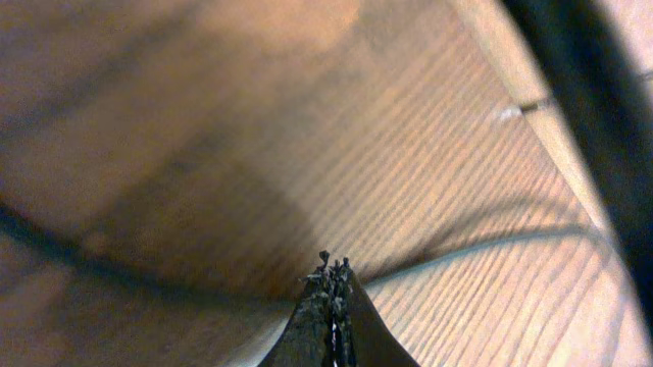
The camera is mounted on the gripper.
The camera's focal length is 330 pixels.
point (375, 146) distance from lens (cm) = 13
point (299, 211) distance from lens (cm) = 11
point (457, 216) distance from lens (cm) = 14
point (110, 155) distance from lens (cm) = 9
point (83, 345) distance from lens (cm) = 8
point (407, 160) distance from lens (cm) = 13
